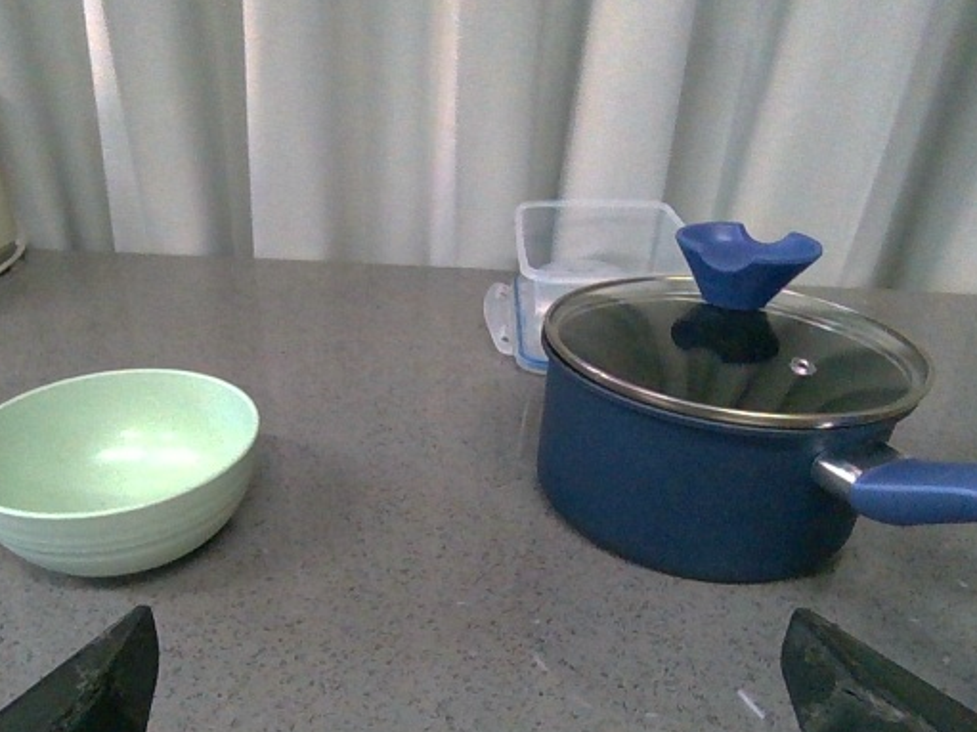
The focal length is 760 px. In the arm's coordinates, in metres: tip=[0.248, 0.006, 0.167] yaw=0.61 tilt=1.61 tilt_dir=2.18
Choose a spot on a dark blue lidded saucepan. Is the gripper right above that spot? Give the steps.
Dark blue lidded saucepan: at (725, 423)
Going straight down, the gripper lands: below the picture
Offset right in the picture ≈ 0.123 m
Offset up in the picture ≈ 0.195 m
Picture right, in the arm's axes = (cos(yaw), sin(yaw)) = (cos(0.61), sin(0.61)) = (0.820, 0.573)
Picture up, in the arm's axes = (-sin(yaw), cos(yaw)) = (-0.573, 0.820)
Move = offset right · picture right + offset up · picture up = 0.123 · (0.820, 0.573) + 0.195 · (-0.573, 0.820) = (-0.011, 0.230) m
Target = tip + move = (0.248, 0.006) + (-0.011, 0.230) = (0.237, 0.236) m
Length of the move = √((-0.011)² + 0.230²) = 0.230 m
Lined up (within 0.02 m)? 0.230 ≥ 0.02, so no
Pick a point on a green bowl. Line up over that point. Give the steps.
Green bowl: at (104, 471)
Going straight down, the gripper lands: below the picture
Offset right in the picture ≈ -0.164 m
Offset up in the picture ≈ 0.275 m
Picture right, in the arm's axes = (cos(yaw), sin(yaw)) = (cos(0.61), sin(0.61)) = (0.820, 0.573)
Picture up, in the arm's axes = (-sin(yaw), cos(yaw)) = (-0.573, 0.820)
Move = offset right · picture right + offset up · picture up = -0.164 · (0.820, 0.573) + 0.275 · (-0.573, 0.820) = (-0.292, 0.132) m
Target = tip + move = (0.248, 0.006) + (-0.292, 0.132) = (-0.044, 0.138) m
Length of the move = √((-0.292)² + 0.132²) = 0.320 m
Lined up before moving (within 0.02 m)? 0.320 ≥ 0.02, so no
